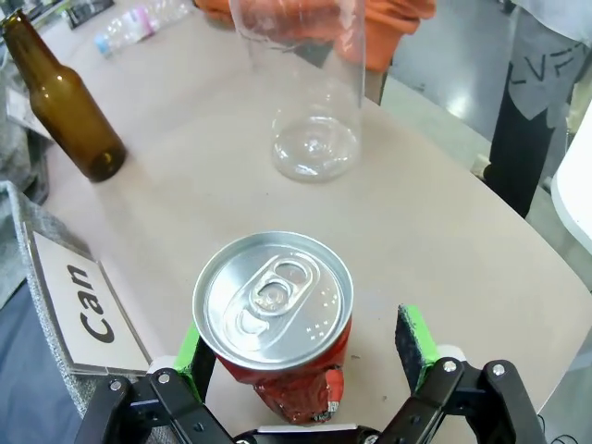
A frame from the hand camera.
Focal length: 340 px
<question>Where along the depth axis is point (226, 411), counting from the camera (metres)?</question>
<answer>0.193 m</answer>
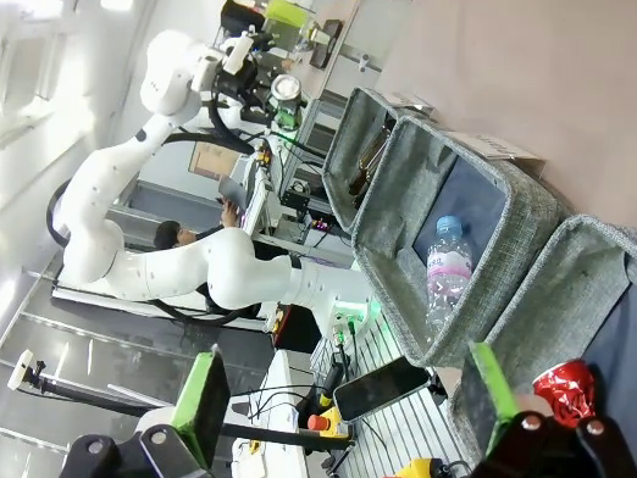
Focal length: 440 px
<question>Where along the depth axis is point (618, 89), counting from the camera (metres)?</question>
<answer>0.361 m</answer>
